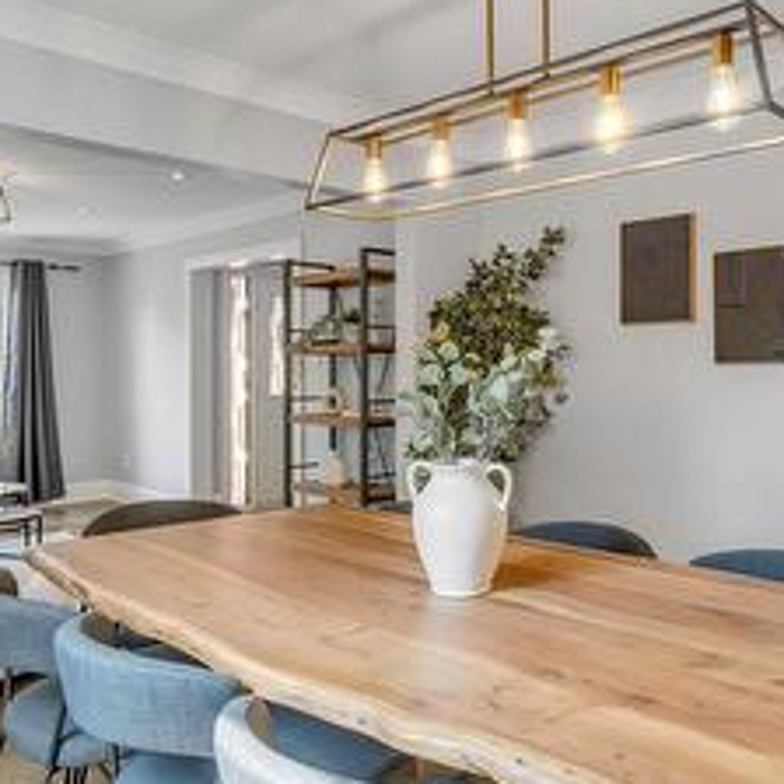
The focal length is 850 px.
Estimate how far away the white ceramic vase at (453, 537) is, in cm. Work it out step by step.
Edge pixels: (462, 458), (461, 599)
Physical span ≈ 29.8 cm
Apparent span = √((462 - 461)² + (599 - 458)²) = 141 px
Depth = focal length × physical span / apparent span = 850 × 29.8 / 141 = 179.6 cm
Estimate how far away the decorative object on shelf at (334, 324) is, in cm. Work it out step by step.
Edge pixels: (302, 332), (360, 328)
Physical span ≈ 32.4 cm
Apparent span = √((360 - 302)² + (332 - 328)²) = 58 px
Depth = focal length × physical span / apparent span = 850 × 32.4 / 58 = 474.8 cm
